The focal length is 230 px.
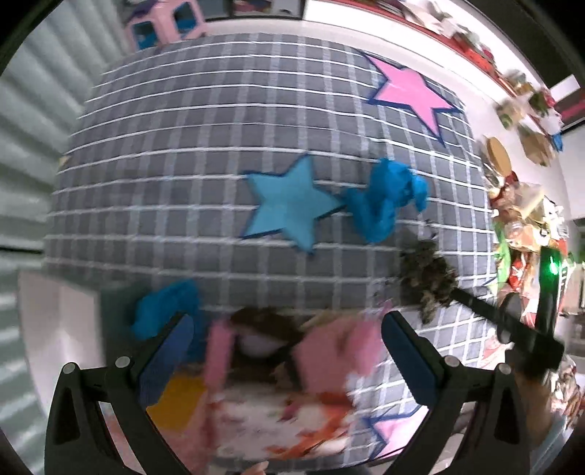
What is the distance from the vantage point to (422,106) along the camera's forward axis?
0.293 meters

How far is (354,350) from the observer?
201 mm

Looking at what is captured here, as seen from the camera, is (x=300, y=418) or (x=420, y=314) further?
(x=420, y=314)

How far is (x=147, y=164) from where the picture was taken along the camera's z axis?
24.8cm

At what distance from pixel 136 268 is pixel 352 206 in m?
0.282

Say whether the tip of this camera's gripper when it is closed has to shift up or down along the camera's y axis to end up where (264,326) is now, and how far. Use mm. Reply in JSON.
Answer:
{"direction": "down", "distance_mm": 42}

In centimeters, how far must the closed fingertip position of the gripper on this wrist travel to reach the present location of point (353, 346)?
11.9

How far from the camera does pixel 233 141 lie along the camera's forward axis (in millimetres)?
261

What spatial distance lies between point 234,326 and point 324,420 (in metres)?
0.143

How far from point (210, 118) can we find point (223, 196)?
122mm

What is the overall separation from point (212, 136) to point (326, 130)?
0.505 ft

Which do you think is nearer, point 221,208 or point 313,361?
point 313,361

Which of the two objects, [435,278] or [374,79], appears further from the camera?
[374,79]

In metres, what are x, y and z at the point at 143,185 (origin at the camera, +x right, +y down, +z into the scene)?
(-0.192, -0.084, 0.246)

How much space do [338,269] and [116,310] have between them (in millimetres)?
249

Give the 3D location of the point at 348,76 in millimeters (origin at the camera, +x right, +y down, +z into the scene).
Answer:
(102, -284, 280)

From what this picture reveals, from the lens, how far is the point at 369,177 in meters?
0.273

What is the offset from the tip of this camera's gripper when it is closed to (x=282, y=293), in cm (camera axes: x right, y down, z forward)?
(-0.6, 1.7, 12.5)

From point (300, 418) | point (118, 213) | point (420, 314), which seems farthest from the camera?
point (420, 314)

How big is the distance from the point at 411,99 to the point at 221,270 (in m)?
0.420

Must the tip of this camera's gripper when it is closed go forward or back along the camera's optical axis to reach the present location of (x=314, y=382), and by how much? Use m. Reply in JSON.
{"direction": "forward", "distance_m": 0.047}

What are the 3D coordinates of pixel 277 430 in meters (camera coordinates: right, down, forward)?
(-0.010, 0.191, 0.179)

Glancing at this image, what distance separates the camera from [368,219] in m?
0.253

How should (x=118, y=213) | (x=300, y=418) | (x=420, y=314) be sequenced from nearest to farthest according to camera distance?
(x=300, y=418) < (x=118, y=213) < (x=420, y=314)

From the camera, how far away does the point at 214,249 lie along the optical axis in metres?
0.252

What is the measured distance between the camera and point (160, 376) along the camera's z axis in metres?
0.068

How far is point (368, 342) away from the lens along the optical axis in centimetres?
20.9
